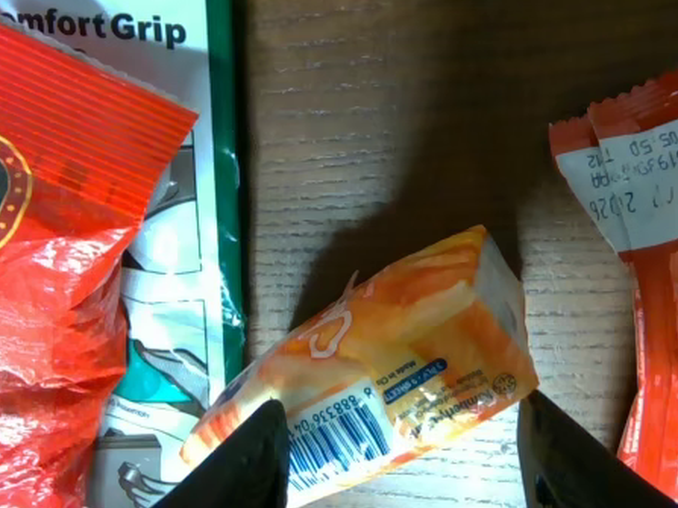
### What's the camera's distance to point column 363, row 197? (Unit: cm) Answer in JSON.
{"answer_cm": 13.2}

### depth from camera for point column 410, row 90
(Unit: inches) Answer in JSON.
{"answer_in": 4.7}

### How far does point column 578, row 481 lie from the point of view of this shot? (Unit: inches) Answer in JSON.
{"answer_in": 2.4}

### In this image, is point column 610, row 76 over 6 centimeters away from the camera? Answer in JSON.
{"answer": true}

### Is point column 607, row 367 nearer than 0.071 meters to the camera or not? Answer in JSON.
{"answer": false}

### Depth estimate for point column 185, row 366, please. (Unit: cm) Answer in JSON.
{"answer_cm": 14.7}

